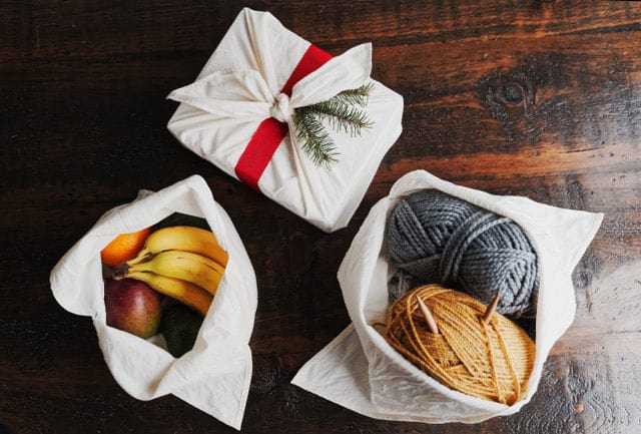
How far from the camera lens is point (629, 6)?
37.6 inches

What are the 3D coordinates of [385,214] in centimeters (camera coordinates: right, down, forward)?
(8, 0, 81)

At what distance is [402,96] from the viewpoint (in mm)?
922

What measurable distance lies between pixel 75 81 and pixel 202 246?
1.20ft

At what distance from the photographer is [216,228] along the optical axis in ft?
2.55

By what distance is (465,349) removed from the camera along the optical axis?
2.33 ft

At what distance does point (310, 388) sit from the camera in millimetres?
879

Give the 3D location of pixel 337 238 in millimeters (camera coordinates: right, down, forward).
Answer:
(24, 31, 916)

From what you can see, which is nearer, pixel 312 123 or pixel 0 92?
pixel 312 123

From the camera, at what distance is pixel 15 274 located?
94 centimetres

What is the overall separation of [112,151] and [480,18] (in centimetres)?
59

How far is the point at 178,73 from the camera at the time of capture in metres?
0.97

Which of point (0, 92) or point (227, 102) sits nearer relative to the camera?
point (227, 102)

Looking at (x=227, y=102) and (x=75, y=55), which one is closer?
(x=227, y=102)

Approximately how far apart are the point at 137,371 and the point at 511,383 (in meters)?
0.46

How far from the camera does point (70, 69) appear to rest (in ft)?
3.22

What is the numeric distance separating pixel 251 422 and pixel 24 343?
0.36 m

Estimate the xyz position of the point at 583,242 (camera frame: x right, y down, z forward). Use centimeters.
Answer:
(36, 3, 86)

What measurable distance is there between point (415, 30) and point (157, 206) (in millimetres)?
479

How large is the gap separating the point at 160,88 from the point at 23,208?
0.28 m

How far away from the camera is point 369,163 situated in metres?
0.87
